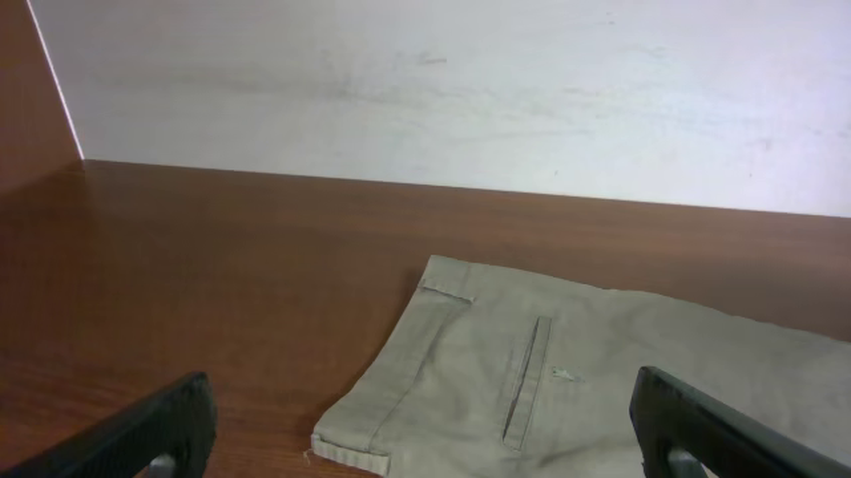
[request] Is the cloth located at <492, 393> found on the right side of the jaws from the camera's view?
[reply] Yes
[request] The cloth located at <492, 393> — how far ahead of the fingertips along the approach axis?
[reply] Looks like 0.156 meters.
